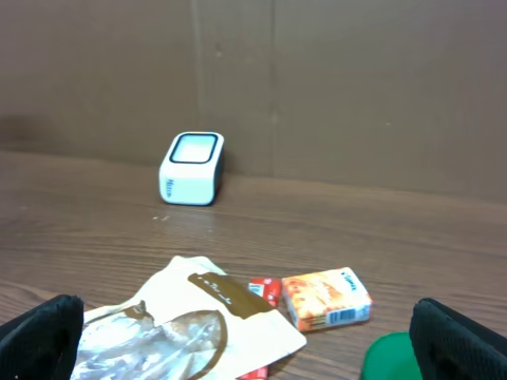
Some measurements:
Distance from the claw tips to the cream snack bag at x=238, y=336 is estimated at 8.0 in.
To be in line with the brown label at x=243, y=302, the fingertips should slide 0.2 in to the left.
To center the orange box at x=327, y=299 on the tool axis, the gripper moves 2.9 in to the right and 6.2 in down.
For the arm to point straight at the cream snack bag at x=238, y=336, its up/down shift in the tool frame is 6.1 in down.
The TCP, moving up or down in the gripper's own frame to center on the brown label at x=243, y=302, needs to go 6.3 in down.
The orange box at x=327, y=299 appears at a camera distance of 12.6 in.
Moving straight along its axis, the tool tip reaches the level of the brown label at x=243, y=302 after 6.9 in.
